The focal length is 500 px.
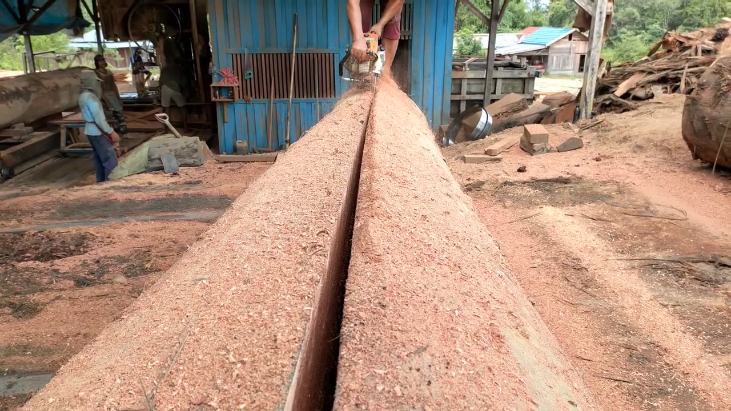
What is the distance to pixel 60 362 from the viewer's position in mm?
3162

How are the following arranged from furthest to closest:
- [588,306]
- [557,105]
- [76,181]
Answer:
[557,105] > [76,181] > [588,306]

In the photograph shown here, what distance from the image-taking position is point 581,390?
1972 mm

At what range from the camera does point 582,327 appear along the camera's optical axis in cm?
335

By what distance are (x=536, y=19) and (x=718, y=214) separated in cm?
4335

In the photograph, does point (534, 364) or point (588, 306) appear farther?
point (588, 306)

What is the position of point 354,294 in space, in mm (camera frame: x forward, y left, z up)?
(1527, 34, -272)

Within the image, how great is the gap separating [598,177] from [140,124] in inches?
418

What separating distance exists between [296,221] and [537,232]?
3.71 m

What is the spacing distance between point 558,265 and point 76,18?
1335cm

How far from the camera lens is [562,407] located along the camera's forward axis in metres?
1.50

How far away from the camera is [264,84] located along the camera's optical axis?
915 centimetres

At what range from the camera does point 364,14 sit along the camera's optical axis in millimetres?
5965

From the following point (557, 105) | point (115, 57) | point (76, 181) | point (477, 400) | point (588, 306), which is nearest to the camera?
point (477, 400)

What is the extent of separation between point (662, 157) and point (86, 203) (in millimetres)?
7708

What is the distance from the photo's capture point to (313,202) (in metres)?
2.18

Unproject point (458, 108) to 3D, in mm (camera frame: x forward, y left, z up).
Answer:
(10797, -2009, 2108)

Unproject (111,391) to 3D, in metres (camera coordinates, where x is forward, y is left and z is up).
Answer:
(1.25, 0.64, -0.47)

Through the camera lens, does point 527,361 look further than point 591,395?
No

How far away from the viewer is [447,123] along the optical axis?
32.6ft

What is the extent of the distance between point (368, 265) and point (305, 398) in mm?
479

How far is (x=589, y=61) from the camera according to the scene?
9062 millimetres
